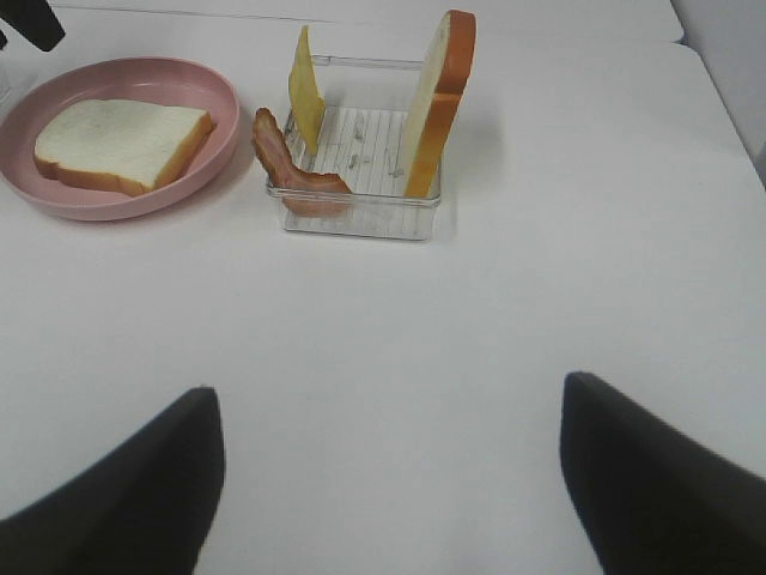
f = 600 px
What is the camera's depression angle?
52°

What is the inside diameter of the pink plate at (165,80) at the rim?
20 cm

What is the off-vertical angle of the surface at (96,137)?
87°

